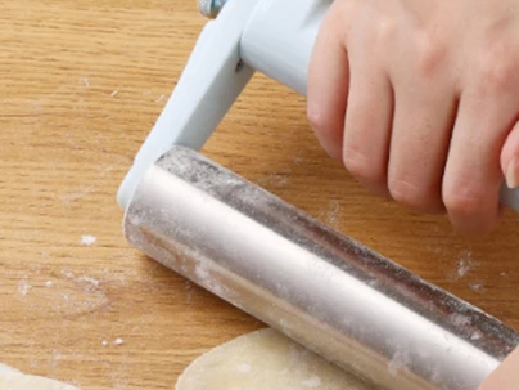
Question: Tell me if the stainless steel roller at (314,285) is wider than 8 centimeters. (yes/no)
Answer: No.

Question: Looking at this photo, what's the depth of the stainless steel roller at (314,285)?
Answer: Approx. 24.7 inches.

